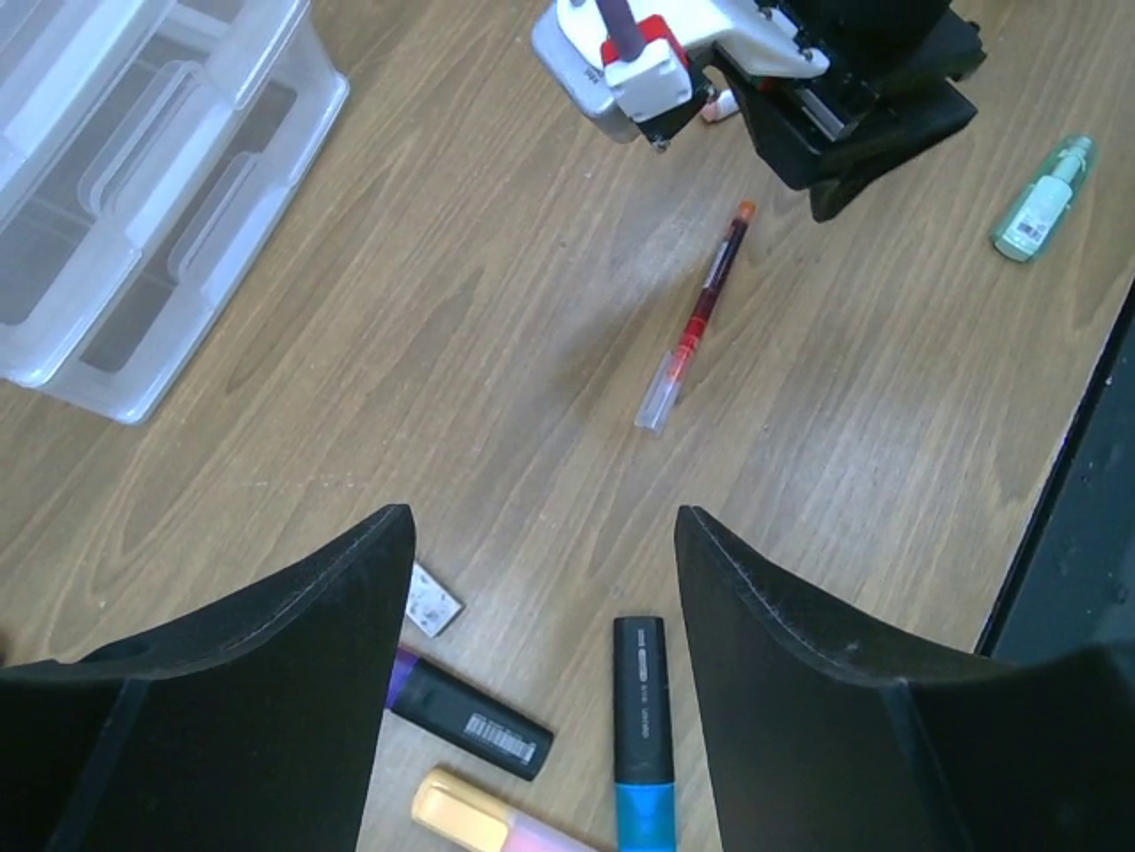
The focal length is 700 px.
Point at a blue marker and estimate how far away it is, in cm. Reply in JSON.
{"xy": [644, 746], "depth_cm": 31.2}
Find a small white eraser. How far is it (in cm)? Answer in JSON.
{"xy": [431, 607], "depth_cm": 33.1}
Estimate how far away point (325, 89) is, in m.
0.39
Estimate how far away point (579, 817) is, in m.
0.32
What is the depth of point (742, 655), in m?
0.09
